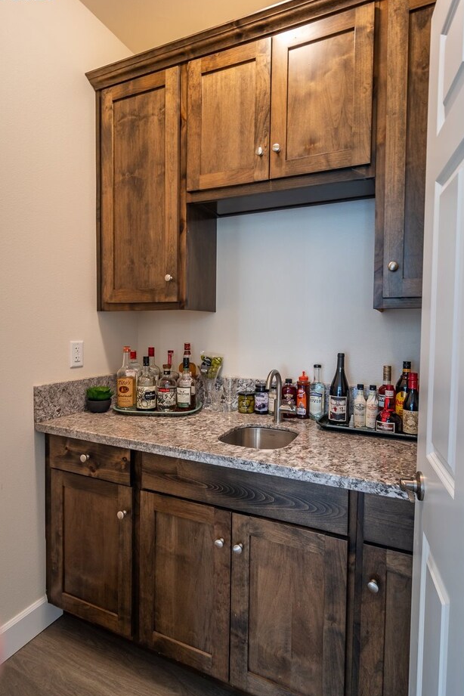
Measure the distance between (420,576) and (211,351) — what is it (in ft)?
4.47

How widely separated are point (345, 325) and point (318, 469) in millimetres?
791

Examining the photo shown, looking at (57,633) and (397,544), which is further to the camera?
(57,633)

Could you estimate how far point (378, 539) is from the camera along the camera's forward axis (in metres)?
1.11

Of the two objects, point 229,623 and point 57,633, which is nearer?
point 229,623

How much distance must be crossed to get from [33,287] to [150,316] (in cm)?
69

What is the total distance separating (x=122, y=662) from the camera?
5.13ft

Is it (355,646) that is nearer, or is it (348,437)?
(355,646)

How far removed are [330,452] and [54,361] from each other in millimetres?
1227

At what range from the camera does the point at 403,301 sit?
1338 mm

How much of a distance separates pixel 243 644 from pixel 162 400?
975mm

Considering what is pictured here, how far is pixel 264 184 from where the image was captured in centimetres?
153

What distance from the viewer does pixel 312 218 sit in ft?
5.87

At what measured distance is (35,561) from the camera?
1684mm

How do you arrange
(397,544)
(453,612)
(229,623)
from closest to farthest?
1. (453,612)
2. (397,544)
3. (229,623)

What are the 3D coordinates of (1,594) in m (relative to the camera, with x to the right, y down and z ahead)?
(-0.89, 0.95, 1.54)

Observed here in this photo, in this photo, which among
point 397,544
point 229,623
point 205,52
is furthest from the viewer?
point 205,52

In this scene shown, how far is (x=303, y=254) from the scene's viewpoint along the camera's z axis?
5.98ft

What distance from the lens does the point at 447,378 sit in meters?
0.75

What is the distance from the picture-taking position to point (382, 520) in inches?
43.3

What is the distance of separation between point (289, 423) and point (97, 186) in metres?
1.45

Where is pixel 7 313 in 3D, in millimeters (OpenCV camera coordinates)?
(-872, -133, 1534)

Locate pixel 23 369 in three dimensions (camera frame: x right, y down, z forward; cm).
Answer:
(-85, 9, 161)
